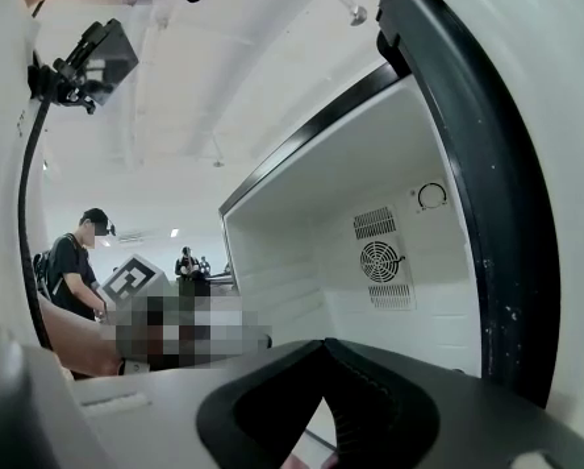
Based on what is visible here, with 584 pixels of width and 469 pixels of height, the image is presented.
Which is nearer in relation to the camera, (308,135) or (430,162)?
(308,135)

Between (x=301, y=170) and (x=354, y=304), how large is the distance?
33.3cm

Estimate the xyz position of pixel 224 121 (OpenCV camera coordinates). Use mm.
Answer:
(-1249, -1996, 3327)

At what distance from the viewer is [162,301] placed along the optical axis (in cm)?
17.8

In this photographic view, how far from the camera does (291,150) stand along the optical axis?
0.697 ft

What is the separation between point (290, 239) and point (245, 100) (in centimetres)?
342.5

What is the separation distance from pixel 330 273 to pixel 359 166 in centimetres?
29.8

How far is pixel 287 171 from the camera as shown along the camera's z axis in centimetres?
23.7

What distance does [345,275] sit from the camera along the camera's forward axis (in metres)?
0.44

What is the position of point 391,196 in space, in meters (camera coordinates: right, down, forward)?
(0.177, -0.070, 0.328)

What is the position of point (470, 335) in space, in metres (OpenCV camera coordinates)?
(0.296, 0.170, 0.229)

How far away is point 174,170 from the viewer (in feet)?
13.11

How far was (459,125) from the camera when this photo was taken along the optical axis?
4.9 cm

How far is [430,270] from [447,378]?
29.7cm

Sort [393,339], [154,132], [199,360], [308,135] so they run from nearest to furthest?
[199,360] < [308,135] < [393,339] < [154,132]

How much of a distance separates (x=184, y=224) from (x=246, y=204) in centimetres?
488.0

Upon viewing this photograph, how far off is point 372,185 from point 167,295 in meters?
0.32

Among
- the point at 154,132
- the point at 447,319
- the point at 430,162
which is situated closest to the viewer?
the point at 430,162

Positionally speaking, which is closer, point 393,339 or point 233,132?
point 393,339

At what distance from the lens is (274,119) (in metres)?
3.56

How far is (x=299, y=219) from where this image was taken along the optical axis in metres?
0.47

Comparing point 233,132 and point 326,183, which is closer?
point 326,183

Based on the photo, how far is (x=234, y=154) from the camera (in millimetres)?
4240
